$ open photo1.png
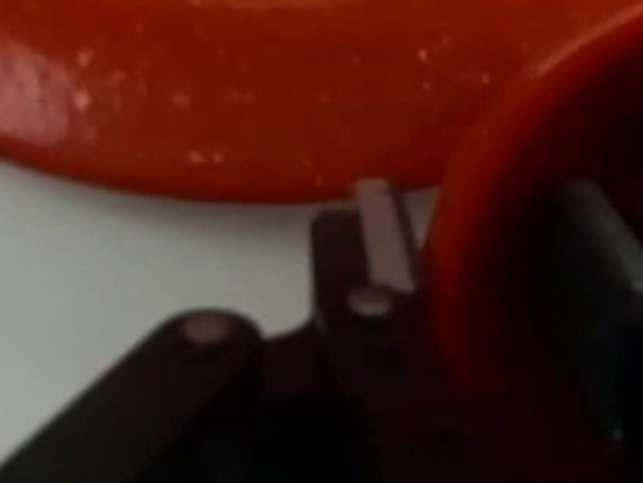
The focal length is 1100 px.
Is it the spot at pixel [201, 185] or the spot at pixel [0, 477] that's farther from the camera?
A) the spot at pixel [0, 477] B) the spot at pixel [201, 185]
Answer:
B
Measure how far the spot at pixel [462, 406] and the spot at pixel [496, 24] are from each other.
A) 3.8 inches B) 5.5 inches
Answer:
A
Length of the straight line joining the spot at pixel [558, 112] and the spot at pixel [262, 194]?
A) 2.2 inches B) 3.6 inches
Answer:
A
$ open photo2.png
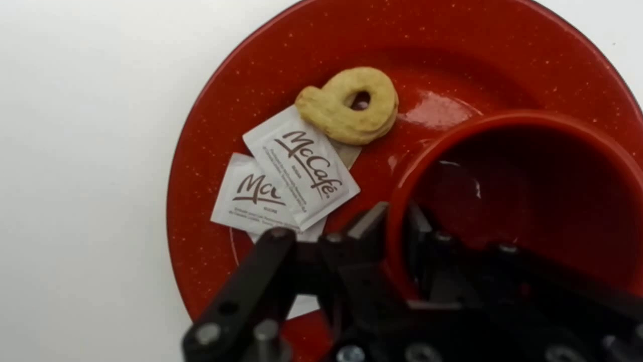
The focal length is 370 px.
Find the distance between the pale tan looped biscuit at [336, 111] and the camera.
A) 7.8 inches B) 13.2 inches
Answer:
A
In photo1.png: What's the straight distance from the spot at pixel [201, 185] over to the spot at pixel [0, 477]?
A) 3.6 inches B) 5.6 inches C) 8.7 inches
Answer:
A
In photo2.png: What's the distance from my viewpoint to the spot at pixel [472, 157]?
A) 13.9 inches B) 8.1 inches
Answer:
B
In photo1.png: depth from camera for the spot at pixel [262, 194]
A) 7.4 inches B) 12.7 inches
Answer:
A
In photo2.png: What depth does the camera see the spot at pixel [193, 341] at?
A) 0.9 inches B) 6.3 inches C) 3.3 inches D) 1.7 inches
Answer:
C
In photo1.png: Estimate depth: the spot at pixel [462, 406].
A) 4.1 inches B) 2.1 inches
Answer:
A
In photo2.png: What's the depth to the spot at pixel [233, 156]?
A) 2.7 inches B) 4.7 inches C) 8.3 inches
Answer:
C
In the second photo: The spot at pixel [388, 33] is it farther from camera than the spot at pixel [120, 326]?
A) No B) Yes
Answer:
A
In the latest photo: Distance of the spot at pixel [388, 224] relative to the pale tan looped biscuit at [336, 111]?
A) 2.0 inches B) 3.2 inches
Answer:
B
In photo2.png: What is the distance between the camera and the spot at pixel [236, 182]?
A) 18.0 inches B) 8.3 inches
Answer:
B
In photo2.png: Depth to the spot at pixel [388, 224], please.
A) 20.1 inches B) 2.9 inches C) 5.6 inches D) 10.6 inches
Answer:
C
